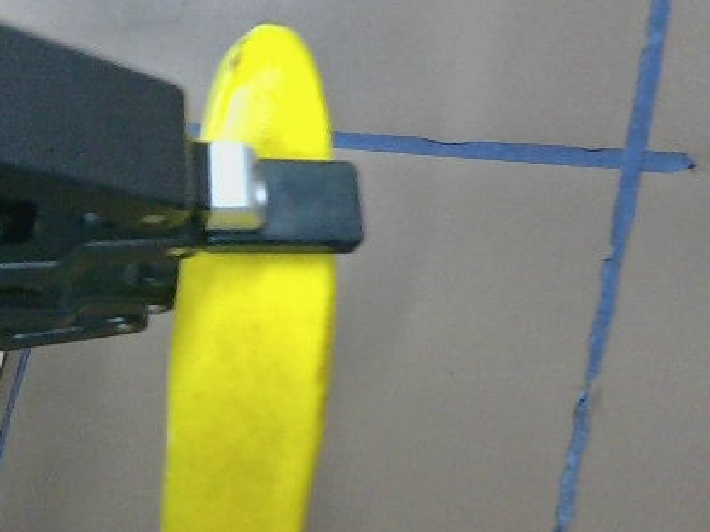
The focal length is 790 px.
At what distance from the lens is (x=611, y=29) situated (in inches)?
15.53

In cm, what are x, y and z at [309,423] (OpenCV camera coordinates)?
(-1.1, 3.8, 19.3)

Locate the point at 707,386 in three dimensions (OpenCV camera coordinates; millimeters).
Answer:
(150, 51, 347)

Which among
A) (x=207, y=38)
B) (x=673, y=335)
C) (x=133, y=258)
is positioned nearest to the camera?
(x=133, y=258)

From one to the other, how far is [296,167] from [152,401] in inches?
14.16

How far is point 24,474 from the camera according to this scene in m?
0.554

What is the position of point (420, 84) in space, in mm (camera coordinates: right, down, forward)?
(37, -104, 446)

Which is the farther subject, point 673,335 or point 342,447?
point 342,447

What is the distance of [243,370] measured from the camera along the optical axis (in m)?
0.192

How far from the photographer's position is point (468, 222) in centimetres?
41.6

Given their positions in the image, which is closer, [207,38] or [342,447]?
[342,447]

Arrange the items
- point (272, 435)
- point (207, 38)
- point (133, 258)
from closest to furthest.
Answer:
point (133, 258) → point (272, 435) → point (207, 38)

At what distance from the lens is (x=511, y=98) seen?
1.365ft

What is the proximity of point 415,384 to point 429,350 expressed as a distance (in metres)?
0.019

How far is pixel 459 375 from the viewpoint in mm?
404

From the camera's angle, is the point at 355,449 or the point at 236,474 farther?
the point at 355,449

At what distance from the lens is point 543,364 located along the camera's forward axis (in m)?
0.383

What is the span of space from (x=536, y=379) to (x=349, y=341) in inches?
4.18

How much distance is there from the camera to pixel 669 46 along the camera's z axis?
0.379 m

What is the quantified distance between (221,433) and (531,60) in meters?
0.294

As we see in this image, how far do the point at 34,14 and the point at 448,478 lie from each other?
522mm

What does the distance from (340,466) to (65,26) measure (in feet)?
1.418

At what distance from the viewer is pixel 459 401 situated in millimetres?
402
